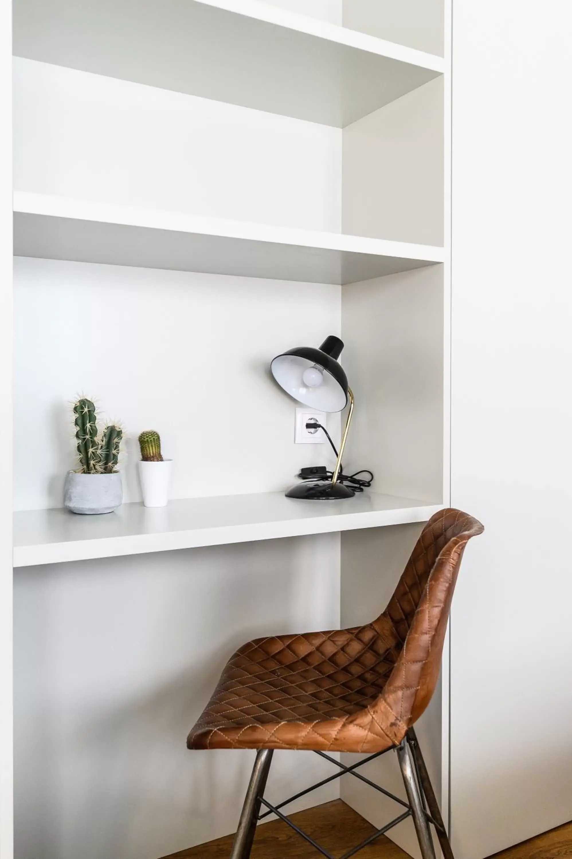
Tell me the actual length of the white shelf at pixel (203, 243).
Approx. 86 centimetres.
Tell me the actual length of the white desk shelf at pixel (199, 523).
Approx. 86 centimetres.
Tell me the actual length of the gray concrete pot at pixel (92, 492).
Approx. 12 centimetres.
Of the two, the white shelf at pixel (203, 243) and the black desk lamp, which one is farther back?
The black desk lamp.
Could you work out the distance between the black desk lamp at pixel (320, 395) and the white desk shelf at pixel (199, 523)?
Approx. 53 centimetres.
